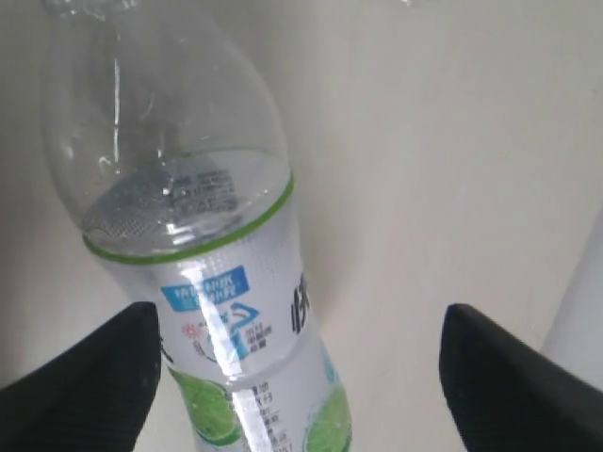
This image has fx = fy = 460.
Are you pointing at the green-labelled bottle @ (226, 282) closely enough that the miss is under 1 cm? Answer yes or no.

no

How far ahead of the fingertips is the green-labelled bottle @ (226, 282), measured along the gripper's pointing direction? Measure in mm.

16

